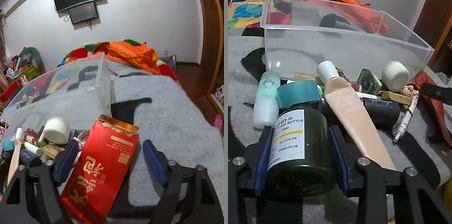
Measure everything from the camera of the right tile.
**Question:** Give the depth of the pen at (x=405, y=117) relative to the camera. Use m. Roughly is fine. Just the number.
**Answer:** 0.20

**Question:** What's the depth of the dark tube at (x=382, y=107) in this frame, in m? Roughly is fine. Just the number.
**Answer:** 0.17

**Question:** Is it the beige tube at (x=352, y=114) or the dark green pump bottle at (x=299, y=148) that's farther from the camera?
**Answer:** beige tube

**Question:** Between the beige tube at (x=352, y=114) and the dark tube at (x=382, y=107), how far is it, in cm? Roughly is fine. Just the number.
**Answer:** 4

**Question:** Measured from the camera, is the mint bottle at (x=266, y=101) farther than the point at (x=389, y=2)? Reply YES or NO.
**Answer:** NO

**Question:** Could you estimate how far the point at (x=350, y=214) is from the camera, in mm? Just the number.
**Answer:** 112

